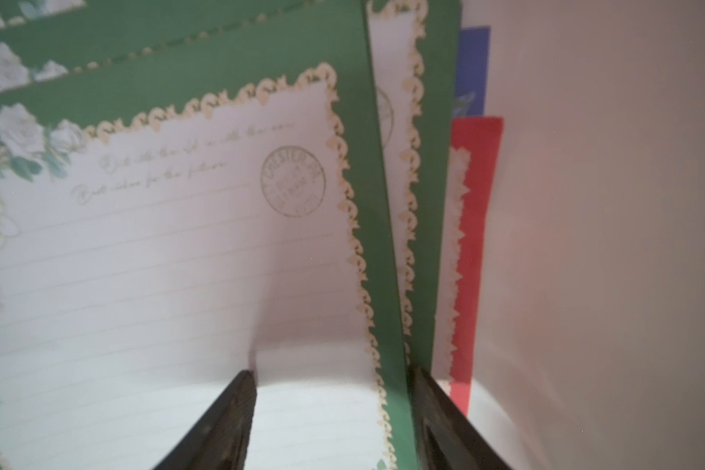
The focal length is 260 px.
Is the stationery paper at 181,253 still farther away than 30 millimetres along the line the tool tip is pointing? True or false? false
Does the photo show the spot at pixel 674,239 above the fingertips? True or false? true
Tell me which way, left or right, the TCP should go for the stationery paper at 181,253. left
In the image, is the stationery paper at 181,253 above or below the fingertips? above
